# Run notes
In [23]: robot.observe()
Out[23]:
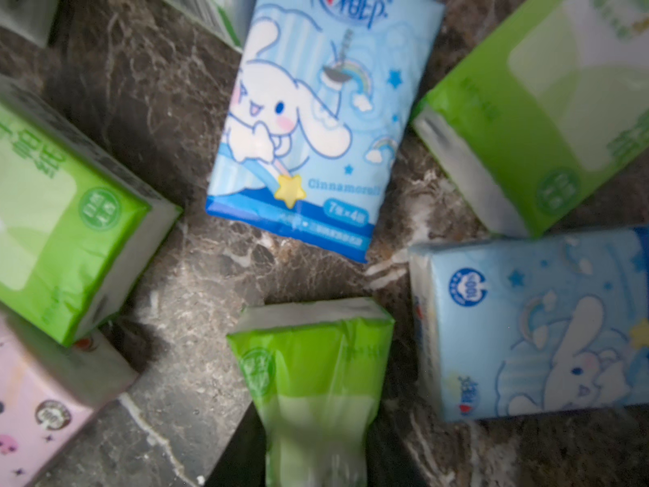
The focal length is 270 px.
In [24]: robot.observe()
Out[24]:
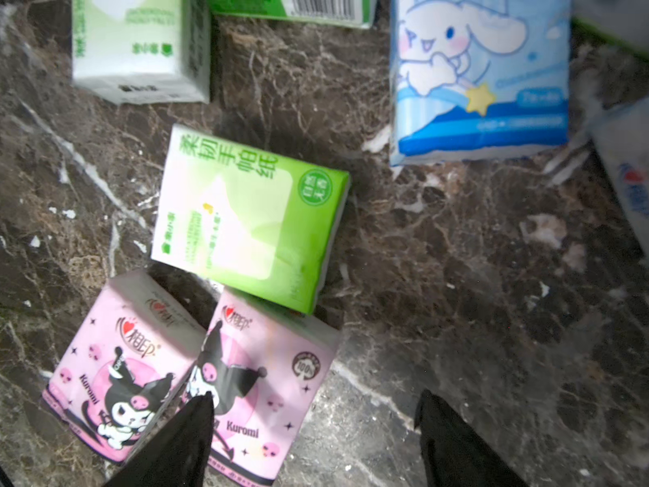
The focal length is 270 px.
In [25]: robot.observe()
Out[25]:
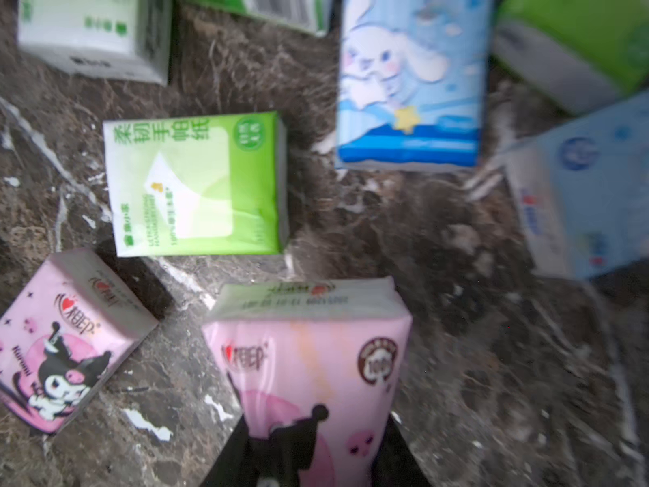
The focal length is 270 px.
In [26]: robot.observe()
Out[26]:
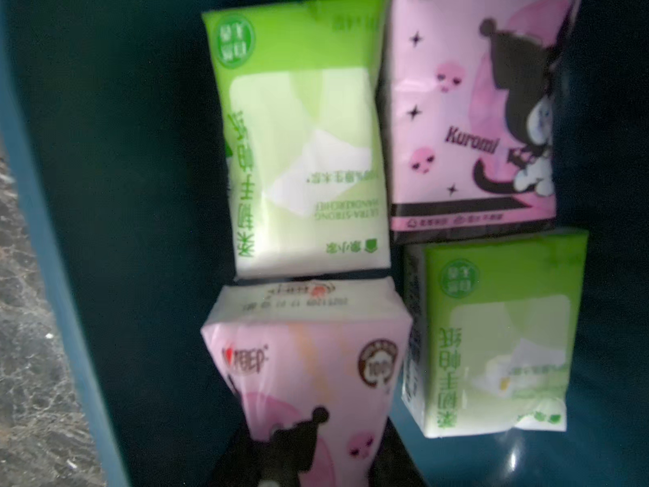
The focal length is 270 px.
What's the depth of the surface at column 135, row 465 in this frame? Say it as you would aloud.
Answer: six centimetres
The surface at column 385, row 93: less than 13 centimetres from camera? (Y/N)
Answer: Y
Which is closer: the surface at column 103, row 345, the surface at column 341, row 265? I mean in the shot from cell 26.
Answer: the surface at column 103, row 345
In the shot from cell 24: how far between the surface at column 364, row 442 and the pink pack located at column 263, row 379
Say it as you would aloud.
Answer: six centimetres
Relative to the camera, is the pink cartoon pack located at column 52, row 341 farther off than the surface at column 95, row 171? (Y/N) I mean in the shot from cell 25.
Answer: N
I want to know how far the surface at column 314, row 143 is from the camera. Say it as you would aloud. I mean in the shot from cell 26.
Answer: eight centimetres
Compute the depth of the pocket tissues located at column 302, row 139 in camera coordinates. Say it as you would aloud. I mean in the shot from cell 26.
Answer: eight centimetres
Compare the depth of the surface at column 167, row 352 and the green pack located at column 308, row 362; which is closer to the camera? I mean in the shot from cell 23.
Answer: the green pack located at column 308, row 362
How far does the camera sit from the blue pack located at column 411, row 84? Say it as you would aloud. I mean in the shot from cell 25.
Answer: ten centimetres
